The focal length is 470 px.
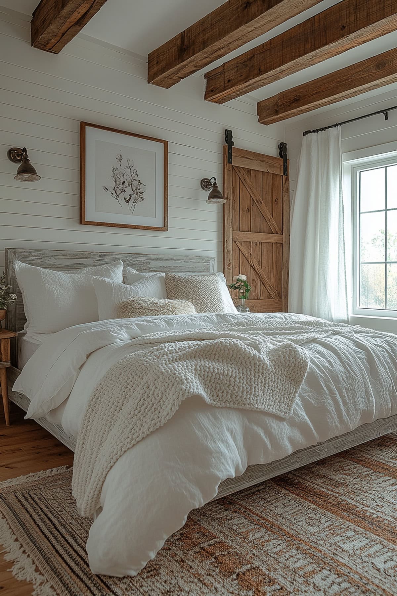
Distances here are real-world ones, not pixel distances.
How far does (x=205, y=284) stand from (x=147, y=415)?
6.59 ft

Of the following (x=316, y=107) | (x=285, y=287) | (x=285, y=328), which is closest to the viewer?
(x=285, y=328)

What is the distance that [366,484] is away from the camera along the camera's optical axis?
6.73ft

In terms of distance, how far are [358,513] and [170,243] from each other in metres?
2.76

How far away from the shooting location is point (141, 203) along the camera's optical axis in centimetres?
384

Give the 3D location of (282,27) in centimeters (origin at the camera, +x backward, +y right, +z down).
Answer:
(-337, 61, -194)

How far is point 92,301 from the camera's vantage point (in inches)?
120

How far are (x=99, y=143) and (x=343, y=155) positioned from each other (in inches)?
92.1

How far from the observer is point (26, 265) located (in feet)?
10.1

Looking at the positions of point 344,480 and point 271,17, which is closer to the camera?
point 344,480

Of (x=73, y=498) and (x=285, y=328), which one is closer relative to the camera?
(x=73, y=498)

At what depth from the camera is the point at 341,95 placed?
396 centimetres

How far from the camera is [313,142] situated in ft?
15.2

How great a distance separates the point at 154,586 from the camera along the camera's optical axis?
4.48ft

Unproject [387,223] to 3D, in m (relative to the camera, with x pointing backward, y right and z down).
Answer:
(-4.30, 1.73, -0.68)

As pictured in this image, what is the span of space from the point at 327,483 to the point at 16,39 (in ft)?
11.0

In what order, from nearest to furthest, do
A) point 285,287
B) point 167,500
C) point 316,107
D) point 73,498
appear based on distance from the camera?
1. point 167,500
2. point 73,498
3. point 316,107
4. point 285,287

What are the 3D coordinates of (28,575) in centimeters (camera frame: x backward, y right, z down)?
(-142, -52, 84)

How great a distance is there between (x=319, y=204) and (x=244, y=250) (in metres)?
0.84

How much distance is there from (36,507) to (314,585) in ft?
3.56

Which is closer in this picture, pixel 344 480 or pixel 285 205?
pixel 344 480

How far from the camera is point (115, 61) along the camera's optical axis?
367cm

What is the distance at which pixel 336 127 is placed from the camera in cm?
447
